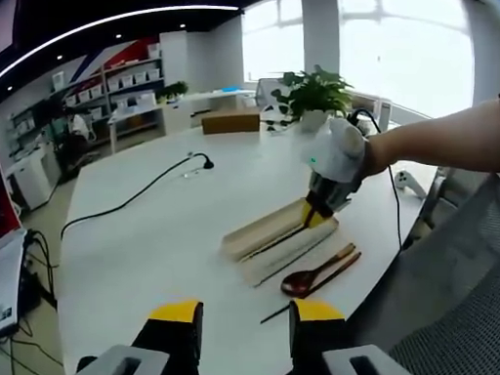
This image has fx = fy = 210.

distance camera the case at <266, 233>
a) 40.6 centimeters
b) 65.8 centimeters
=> a) 40.6 centimeters
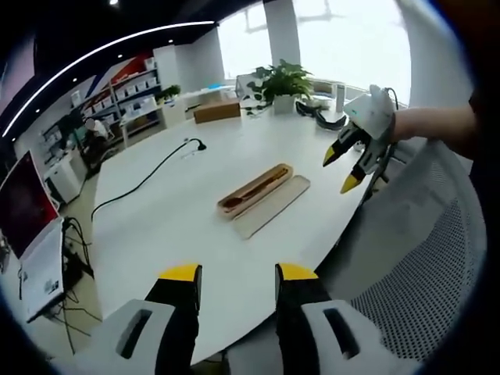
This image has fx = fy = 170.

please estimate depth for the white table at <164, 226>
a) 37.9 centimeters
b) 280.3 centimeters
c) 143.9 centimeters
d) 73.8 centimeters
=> a) 37.9 centimeters
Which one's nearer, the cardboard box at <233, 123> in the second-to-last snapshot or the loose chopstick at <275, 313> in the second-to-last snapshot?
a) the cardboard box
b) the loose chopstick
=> b) the loose chopstick
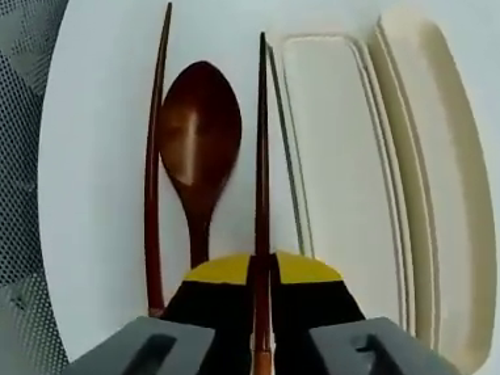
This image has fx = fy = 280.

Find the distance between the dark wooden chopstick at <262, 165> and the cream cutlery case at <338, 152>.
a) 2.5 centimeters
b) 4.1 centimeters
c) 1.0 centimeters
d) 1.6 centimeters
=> b) 4.1 centimeters
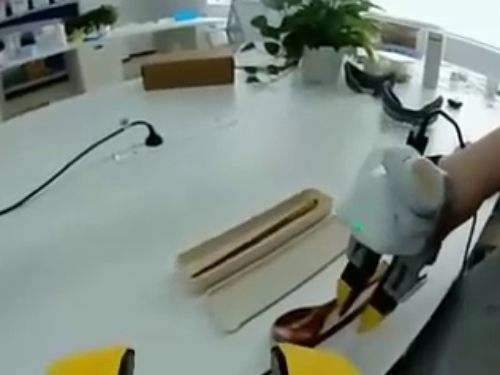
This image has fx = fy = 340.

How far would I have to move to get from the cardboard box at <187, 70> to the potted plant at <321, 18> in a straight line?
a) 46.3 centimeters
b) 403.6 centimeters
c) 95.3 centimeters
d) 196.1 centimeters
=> a) 46.3 centimeters
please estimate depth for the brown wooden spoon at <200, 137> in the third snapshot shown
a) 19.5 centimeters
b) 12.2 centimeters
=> b) 12.2 centimeters
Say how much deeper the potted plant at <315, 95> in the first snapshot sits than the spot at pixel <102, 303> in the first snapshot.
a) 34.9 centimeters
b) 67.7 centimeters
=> b) 67.7 centimeters
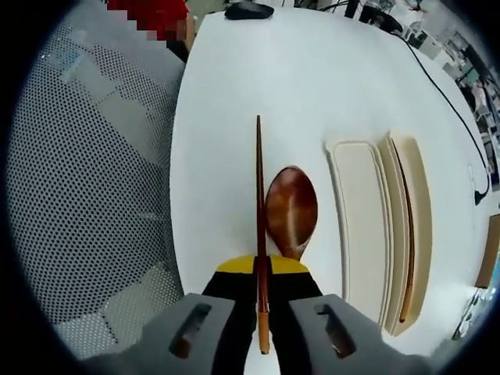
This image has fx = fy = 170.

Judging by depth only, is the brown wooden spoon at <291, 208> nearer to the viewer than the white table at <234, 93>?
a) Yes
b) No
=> a) Yes
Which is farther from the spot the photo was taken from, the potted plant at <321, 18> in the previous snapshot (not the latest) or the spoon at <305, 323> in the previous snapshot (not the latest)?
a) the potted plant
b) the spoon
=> a) the potted plant
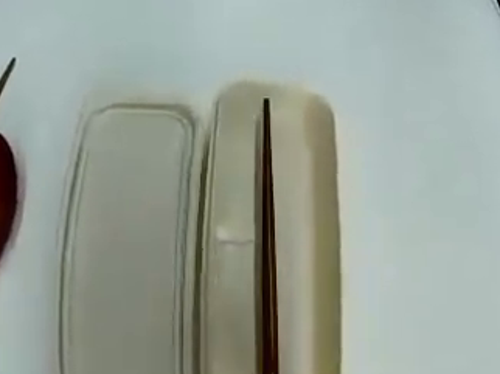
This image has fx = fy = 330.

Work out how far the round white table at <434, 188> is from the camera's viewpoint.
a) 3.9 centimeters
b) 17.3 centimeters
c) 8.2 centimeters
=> b) 17.3 centimeters
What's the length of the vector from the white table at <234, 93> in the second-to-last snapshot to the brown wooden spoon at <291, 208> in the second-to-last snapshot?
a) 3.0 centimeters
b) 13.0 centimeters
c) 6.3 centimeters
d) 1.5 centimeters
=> b) 13.0 centimeters
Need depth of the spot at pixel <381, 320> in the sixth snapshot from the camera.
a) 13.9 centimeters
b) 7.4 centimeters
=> a) 13.9 centimeters
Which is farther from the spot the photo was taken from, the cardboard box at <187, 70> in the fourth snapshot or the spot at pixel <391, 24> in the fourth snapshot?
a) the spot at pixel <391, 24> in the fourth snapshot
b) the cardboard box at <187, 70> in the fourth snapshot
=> a) the spot at pixel <391, 24> in the fourth snapshot
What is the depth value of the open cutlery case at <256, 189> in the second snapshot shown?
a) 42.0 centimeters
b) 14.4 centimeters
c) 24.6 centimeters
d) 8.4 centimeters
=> a) 42.0 centimeters
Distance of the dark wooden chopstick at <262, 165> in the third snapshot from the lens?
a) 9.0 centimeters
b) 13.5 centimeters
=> b) 13.5 centimeters
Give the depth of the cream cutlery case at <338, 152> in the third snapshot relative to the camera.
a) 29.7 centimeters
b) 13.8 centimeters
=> b) 13.8 centimeters
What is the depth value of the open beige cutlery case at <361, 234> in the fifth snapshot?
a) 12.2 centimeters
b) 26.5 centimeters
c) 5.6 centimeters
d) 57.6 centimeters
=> a) 12.2 centimeters
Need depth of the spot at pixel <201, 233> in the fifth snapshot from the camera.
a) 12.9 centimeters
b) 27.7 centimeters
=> a) 12.9 centimeters
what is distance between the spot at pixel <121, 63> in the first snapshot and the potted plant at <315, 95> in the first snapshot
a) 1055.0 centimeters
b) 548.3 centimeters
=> b) 548.3 centimeters
